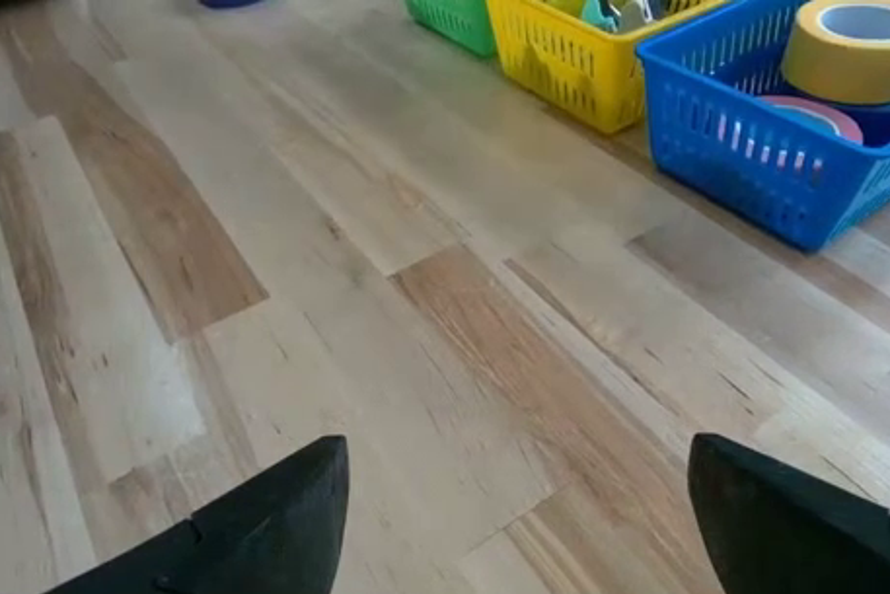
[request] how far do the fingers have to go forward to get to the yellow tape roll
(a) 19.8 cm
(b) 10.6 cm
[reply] a
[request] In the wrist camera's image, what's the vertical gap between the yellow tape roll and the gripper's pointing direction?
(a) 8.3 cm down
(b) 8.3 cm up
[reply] b
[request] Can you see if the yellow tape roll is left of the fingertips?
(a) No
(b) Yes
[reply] a
